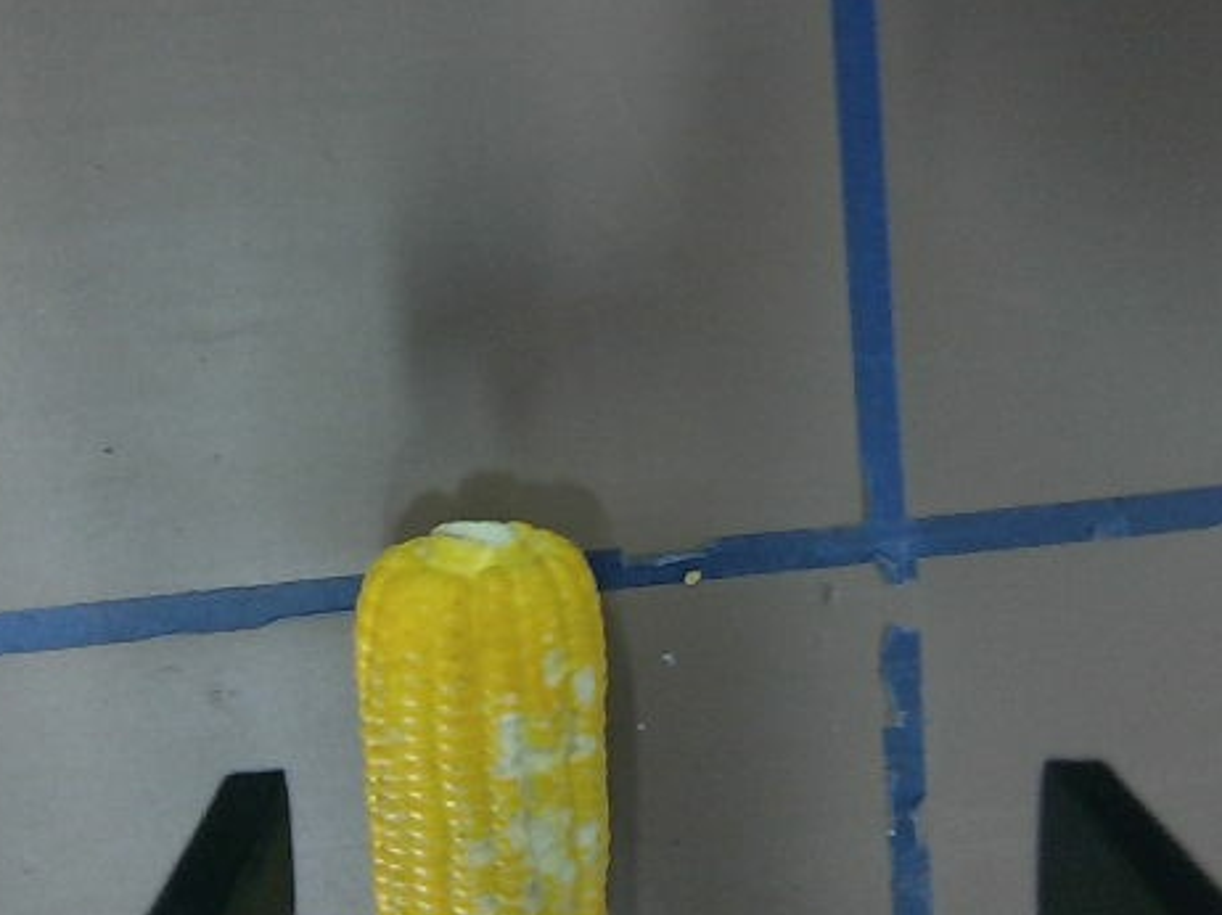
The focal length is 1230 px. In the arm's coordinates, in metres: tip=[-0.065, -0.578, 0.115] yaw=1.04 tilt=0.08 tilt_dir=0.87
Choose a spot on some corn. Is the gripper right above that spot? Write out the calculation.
Corn: at (480, 614)
Going straight down, the gripper lands at: (591, 584)
Error right in the picture ≈ -0.022 m
Error up in the picture ≈ -0.002 m
Picture right, in the arm's axes = (cos(yaw), sin(yaw)) = (cos(1.04), sin(1.04)) = (0.506, 0.862)
Picture up, in the arm's axes = (-sin(yaw), cos(yaw)) = (-0.862, 0.506)
Move = error right × picture right + error up × picture up = -0.022 × (0.506, 0.862) + (-0.002) × (-0.862, 0.506) = (-0.009, -0.020) m
Goal = tip + move = (-0.065, -0.578) + (-0.009, -0.020) = (-0.074, -0.598) m
Length of the move = √((-0.009)² + (-0.020)²) = 0.022 m
Lined up (within 0.02 m)? 0.022 ≥ 0.02, so no
